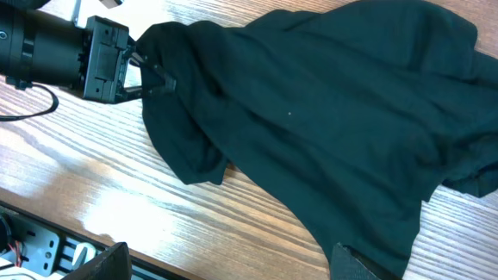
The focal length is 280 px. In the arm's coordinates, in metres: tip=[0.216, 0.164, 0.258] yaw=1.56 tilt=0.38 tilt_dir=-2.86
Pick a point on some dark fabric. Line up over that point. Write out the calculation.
Dark fabric: pixel (349, 100)
Spot straight below the gripper: (261, 171)
Gap right in the picture ≈ 0.096 m
Gap up in the picture ≈ 0.081 m
Picture right, in the arm's axes = (cos(yaw), sin(yaw)) = (cos(1.56), sin(1.56)) = (0.011, 1.000)
Picture up, in the arm's axes = (-sin(yaw), cos(yaw)) = (-1.000, 0.011)
Move = gap right · picture right + gap up · picture up = 0.096 · (0.011, 1.000) + 0.081 · (-1.000, 0.011) = (-0.080, 0.097) m
Target = tip + move = (0.216, 0.164) + (-0.080, 0.097) = (0.136, 0.261) m
Length of the move = √((-0.080)² + 0.097²) = 0.126 m
Lined up before moving (within 0.02 m)? 0.126 ≥ 0.02, so no
